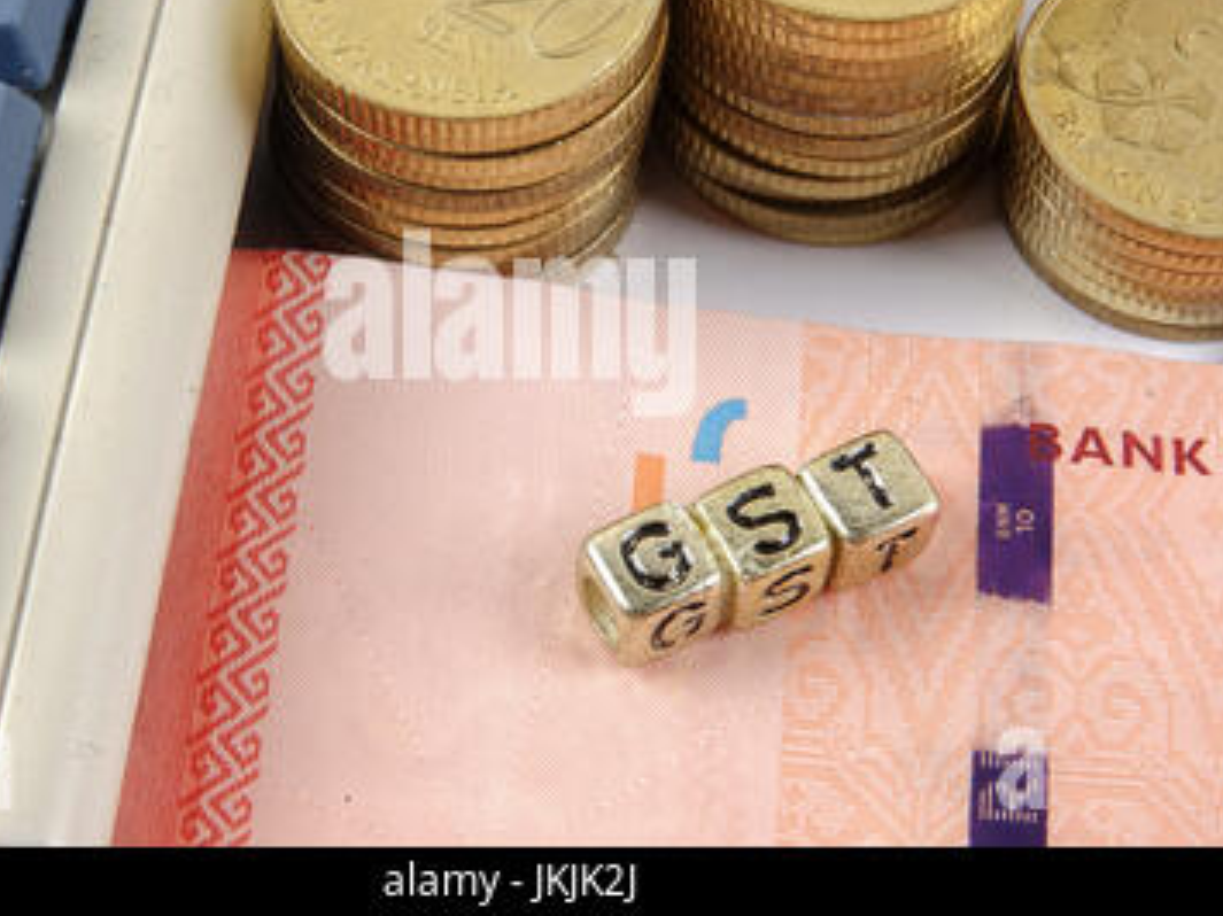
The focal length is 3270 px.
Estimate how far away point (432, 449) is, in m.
0.186
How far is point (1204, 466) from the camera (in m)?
0.187
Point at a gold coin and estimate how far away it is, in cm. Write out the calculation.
Location: (490, 167)
Edges: (335, 149), (642, 136)
Size in pixels = √((642 − 335)² + (149 − 136)²) = 307 px
Actual size ≈ 1.7 cm
Depth = focal length × actual size ÷ size in pixels = 3270 × 1.7 ÷ 307 = 18.1 cm
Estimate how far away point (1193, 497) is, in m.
0.186
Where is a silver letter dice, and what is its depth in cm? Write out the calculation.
Location: (756, 549)
Edges: (587, 611), (928, 483)
Size in pixels = √((928 − 587)² + (611 − 483)²) = 364 px
Actual size ≈ 2.0 cm
Depth = focal length × actual size ÷ size in pixels = 3270 × 2.0 ÷ 364 = 18.0 cm
